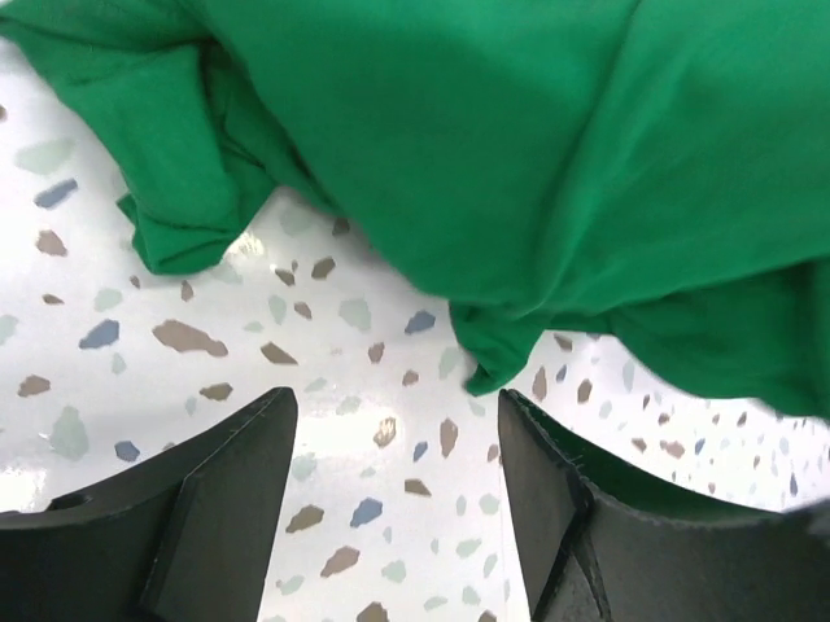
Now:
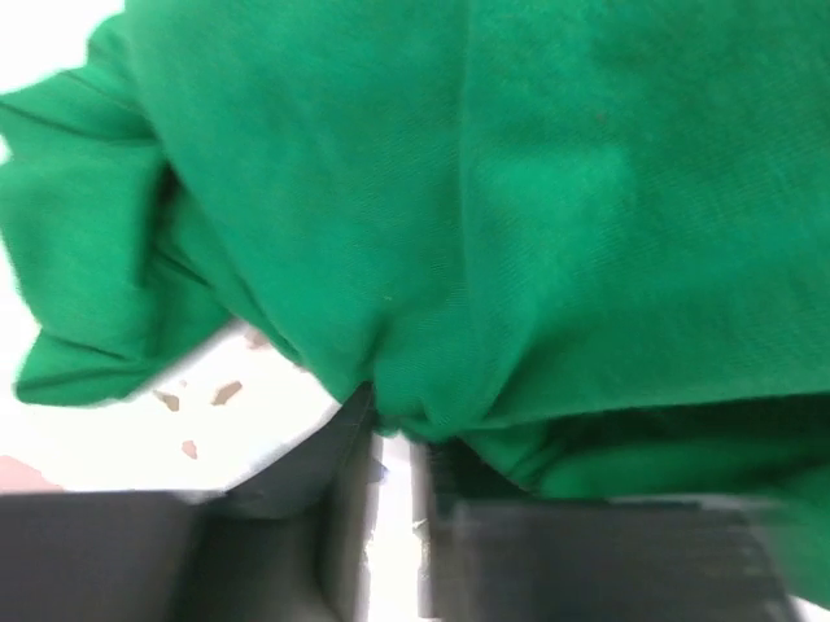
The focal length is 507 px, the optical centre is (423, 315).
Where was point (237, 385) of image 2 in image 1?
[331, 262]
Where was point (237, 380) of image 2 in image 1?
[329, 256]
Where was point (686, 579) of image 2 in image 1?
on the gripper
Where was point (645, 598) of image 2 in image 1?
on the gripper
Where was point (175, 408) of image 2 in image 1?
[291, 280]
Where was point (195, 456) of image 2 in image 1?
[309, 315]
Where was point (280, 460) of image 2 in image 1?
on the gripper
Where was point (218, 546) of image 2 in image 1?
on the gripper
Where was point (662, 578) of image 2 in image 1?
on the gripper
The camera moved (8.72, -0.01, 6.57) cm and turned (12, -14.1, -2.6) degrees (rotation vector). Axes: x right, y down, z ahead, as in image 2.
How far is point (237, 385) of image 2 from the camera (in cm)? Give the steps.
In image 1: (331, 262)
Lens distortion: small
Without the rotation = (331, 262) rotated by (-12, 14.1, 2.6) degrees = (457, 368)
Disparity in x = 457 - 237 = 220 px
Pixels from centre = 457 - 423 = 34 px
Depth = (focal length * move right - pixels from centre * move ahead) / disparity = (507 * 8.72 - 34 * 6.57) / 220 = (4421.04 - 223.38) / 220 = 4197.66 / 220 = 19.1 cm
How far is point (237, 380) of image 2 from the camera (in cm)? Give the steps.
In image 1: (329, 256)
Lens distortion: small
Without the rotation = (329, 256) rotated by (-12, 14.1, 2.6) degrees = (456, 362)
Disparity in x = 456 - 237 = 219 px
Pixels from centre = 456 - 423 = 33 px
Depth = (focal length * move right - pixels from centre * move ahead) / disparity = (507 * 8.72 - 33 * 6.57) / 219 = (4421.04 - 216.81) / 219 = 4204.23 / 219 = 19.2 cm
